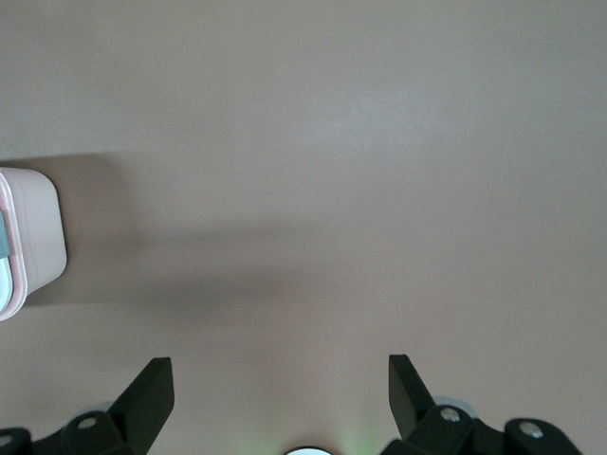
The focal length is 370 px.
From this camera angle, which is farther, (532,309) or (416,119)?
(532,309)

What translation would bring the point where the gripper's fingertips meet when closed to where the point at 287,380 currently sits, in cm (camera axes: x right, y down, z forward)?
(-2.3, 22.3, 51.8)

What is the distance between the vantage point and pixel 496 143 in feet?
1.95

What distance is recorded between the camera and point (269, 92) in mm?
591

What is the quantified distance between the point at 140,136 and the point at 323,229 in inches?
13.55

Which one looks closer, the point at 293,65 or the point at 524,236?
the point at 293,65

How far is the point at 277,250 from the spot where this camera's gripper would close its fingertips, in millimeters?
476

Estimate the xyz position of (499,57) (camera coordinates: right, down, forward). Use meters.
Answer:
(0.305, -0.270, 0.572)

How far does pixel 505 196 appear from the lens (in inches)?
24.05

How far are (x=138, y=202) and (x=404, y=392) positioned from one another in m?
0.60

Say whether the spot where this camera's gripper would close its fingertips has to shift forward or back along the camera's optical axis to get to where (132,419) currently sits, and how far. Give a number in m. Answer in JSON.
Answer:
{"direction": "back", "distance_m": 0.042}

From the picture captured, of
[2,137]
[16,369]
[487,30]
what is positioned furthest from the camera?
[16,369]

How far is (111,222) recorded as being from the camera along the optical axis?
636 millimetres

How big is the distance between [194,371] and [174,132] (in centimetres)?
43.3

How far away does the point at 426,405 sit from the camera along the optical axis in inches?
4.70

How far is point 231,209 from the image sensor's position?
62.7 centimetres

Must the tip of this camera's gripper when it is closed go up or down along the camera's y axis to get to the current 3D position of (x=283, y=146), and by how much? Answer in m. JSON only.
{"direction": "up", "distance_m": 0.196}

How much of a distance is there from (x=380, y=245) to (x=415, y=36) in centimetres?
33.9

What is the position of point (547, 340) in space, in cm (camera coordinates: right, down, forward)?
(43.6, 20.2, 65.5)

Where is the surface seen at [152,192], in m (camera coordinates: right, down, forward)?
(-0.262, -0.062, 0.625)

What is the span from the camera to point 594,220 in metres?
0.61

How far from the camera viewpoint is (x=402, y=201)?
0.62 m

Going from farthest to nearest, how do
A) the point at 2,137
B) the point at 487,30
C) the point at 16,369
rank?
the point at 16,369
the point at 2,137
the point at 487,30

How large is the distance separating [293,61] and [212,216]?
0.941 feet

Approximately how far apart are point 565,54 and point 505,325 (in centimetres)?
45.6

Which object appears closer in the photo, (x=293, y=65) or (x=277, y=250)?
(x=293, y=65)

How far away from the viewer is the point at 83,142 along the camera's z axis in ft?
2.01
